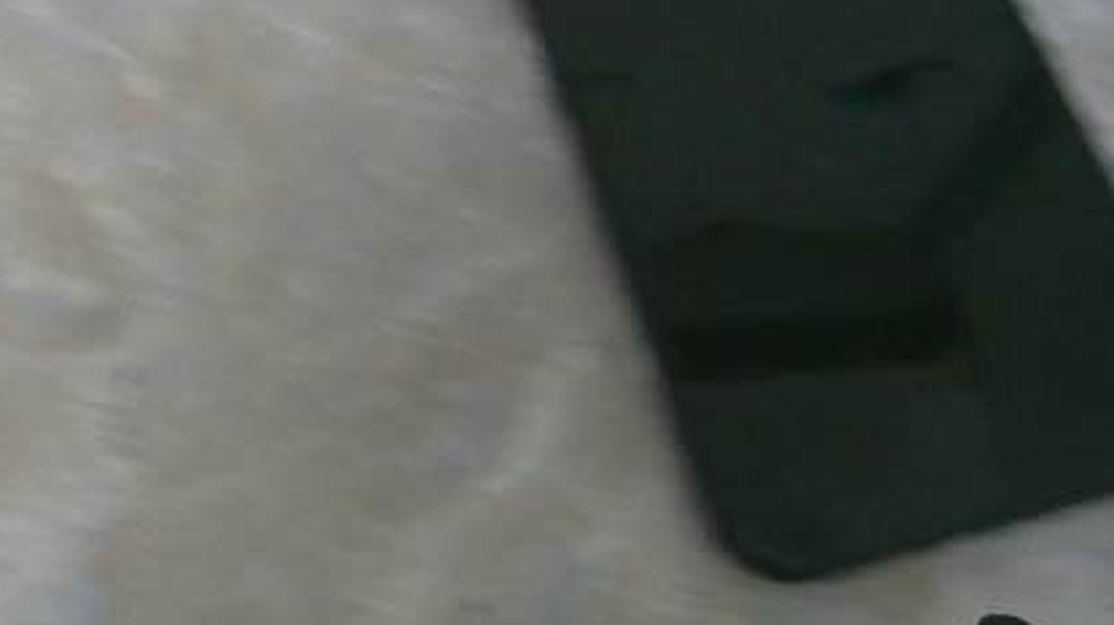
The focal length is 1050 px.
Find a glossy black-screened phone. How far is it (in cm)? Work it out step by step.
Position in the image: (919, 342)
Opposite edges: (598, 213), (1043, 54)
Apparent span = √((1043 - 598)² + (213 - 54)²) = 473 px
Actual span ≈ 7.3 cm
Distance from the camera = focal length · actual span / apparent span = 1050 · 7.3 / 473 = 16.2 cm
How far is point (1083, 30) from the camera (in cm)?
17.5
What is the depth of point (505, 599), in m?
0.155
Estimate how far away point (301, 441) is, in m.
0.167
